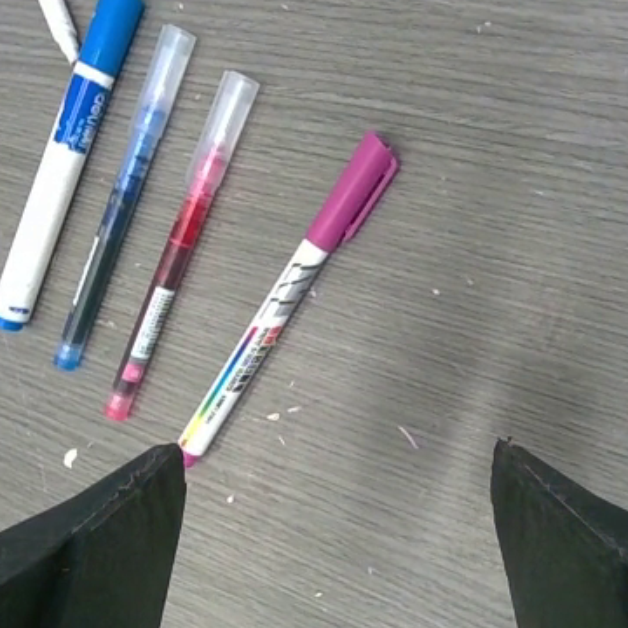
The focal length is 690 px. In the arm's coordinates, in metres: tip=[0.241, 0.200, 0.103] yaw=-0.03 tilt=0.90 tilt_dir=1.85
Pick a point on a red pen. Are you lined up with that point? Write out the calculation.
Red pen: pixel (236, 95)
Where the gripper would land, going straight down: (431, 418)
Error right in the image ≈ -0.067 m
Error up in the image ≈ 0.113 m
Image right, in the arm's axes = (cos(yaw), sin(yaw)) = (cos(-0.03), sin(-0.03)) = (1.000, -0.030)
Image up, in the arm's axes = (-sin(yaw), cos(yaw)) = (0.030, 1.000)
Move = error right * image right + error up * image up = -0.067 * (1.000, -0.030) + 0.113 * (0.030, 1.000) = (-0.064, 0.115) m
Goal = tip + move = (0.241, 0.200) + (-0.064, 0.115) = (0.177, 0.315) m
Distance to move = sqrt((-0.064)^2 + 0.115^2) = 0.132 m
Lined up (within 0.02 m)? 0.132 >= 0.02, so no
